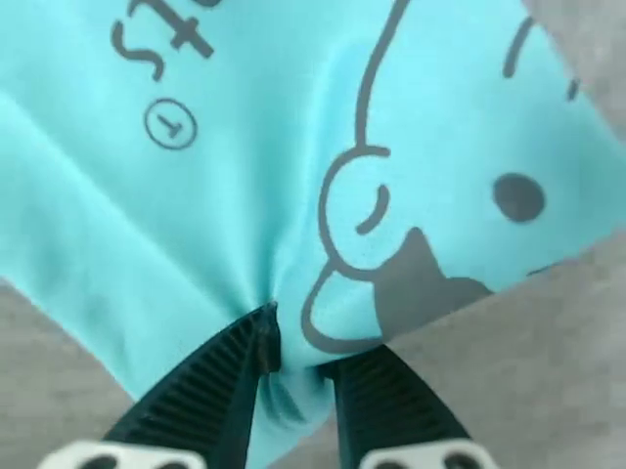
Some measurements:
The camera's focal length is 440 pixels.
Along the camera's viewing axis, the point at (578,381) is 176 millimetres out.
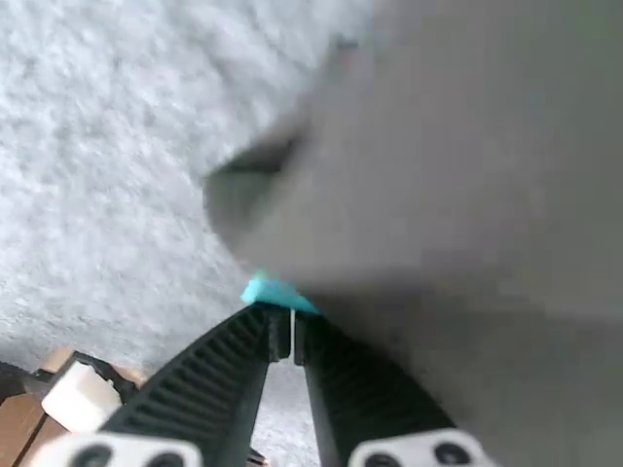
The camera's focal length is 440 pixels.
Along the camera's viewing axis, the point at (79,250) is 175 millimetres out.
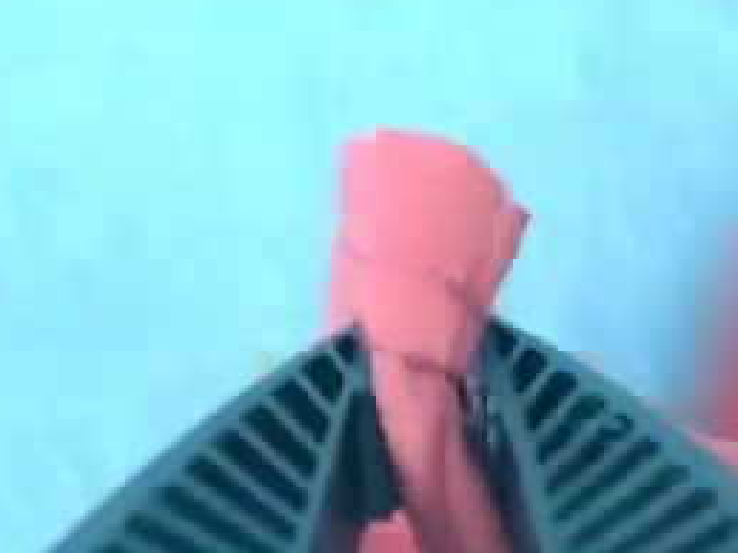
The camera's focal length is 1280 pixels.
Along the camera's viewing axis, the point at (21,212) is 487 millimetres out.
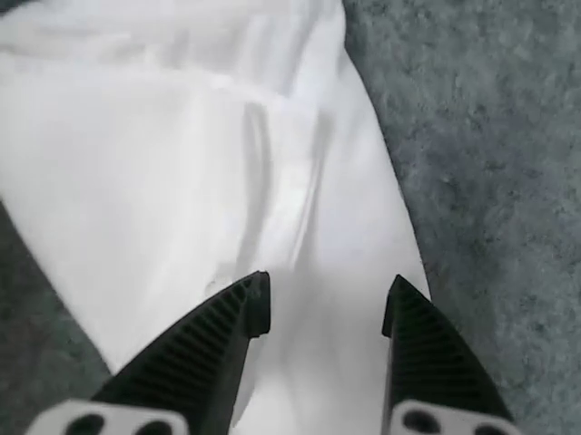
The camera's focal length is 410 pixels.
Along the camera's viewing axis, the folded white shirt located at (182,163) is 138 millimetres out.
